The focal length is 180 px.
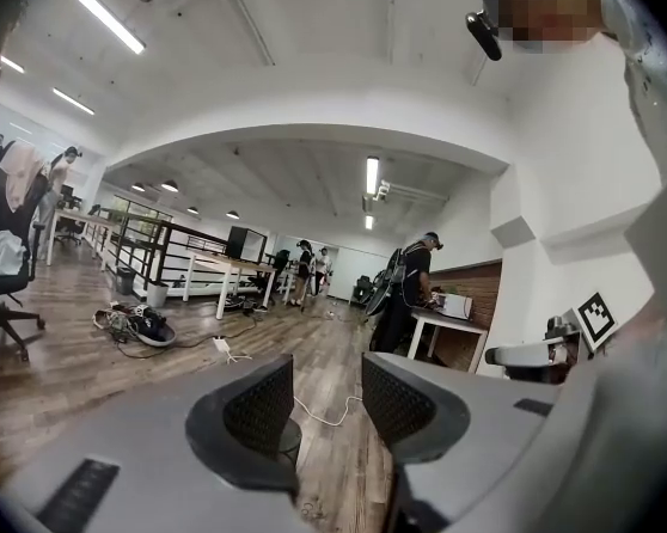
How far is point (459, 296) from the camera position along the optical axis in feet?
5.99

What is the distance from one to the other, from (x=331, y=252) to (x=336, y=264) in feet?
1.44

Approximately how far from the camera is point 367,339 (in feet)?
9.64

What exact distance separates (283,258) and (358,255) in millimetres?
3000

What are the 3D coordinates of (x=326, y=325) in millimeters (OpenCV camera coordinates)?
(-119, 1105, 3260)

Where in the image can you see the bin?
(287, 436)

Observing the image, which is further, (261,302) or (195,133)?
(261,302)

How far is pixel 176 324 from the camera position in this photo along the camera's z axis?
1.46m

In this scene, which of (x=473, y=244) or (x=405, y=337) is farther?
(x=405, y=337)

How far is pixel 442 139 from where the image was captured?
118.4 centimetres

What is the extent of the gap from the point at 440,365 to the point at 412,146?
2.74 meters

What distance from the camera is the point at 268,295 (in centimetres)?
316.3

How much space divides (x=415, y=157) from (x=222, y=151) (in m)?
4.17

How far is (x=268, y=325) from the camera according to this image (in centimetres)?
238.9

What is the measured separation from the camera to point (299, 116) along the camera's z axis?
4.630 feet

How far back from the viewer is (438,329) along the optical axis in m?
2.62

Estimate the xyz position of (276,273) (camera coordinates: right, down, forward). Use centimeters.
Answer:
(-112.1, 13.4, 344.9)

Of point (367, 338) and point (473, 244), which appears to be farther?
point (367, 338)
